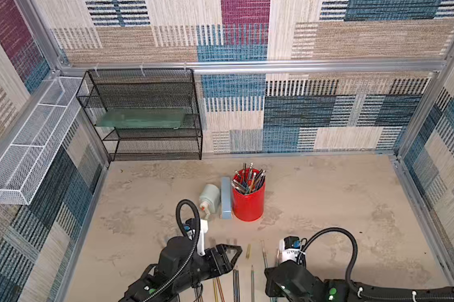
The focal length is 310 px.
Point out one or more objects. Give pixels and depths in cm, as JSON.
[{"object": "dark blue pencil clear cap", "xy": [235, 280], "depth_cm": 90.6}]
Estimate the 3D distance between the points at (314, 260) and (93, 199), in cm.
83.5
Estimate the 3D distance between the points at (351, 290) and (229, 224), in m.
0.495
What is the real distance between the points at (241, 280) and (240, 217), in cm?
22.0
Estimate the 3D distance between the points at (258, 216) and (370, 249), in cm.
37.0
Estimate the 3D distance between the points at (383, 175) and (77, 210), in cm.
111.9
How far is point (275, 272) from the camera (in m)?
0.657
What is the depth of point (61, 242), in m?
0.962
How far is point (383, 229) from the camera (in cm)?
101.9
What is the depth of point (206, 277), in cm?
70.1
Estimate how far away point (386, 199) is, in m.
1.097
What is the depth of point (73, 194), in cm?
104.2
